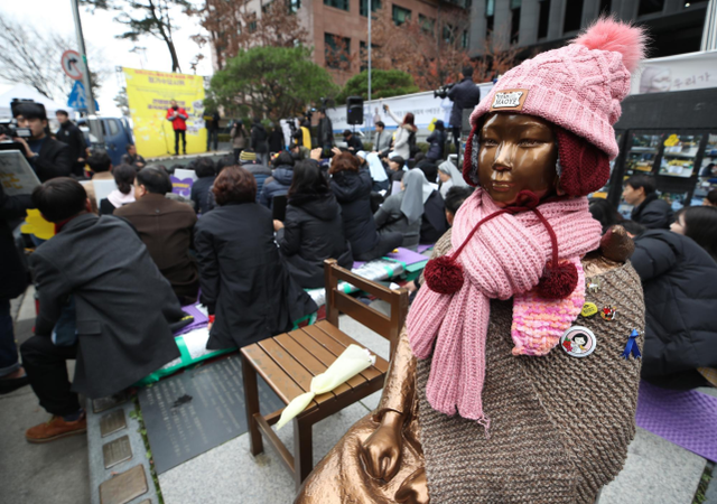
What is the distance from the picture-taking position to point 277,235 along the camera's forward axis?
4.38 metres

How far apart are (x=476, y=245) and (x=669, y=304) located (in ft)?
6.45

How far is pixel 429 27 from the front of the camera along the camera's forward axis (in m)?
23.0

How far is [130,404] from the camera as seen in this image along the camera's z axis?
2590 mm

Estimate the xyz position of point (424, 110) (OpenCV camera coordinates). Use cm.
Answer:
(186, -403, 1059)

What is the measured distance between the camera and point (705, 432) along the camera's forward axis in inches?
89.0

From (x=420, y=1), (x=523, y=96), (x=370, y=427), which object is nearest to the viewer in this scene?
(x=523, y=96)

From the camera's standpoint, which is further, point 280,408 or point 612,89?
point 280,408

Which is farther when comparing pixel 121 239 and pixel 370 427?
pixel 121 239

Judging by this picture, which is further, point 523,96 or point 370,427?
point 370,427

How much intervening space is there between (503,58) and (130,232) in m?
20.1

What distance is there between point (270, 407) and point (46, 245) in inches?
65.9

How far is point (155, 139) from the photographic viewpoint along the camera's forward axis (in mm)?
13914

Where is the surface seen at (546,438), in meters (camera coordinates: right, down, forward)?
(0.49, 0.49, 0.98)

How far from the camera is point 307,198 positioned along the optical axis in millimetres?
3535

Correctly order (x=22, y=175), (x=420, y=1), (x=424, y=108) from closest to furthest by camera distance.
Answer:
(x=22, y=175)
(x=424, y=108)
(x=420, y=1)

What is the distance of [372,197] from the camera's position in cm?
550

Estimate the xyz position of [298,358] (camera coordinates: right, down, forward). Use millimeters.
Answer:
(-335, 597, 2082)

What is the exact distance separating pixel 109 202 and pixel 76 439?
98.5 inches

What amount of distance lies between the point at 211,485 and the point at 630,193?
15.4 ft

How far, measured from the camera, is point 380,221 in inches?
190

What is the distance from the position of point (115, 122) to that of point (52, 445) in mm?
12072

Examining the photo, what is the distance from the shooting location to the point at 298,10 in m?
24.1
